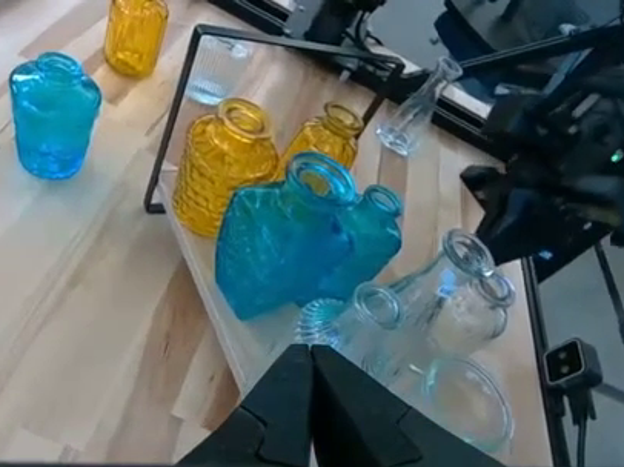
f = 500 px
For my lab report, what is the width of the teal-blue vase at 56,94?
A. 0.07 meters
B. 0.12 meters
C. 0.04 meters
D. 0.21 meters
A
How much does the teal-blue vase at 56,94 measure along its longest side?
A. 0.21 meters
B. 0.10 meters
B
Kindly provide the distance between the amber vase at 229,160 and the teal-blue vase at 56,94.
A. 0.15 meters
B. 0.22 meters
A
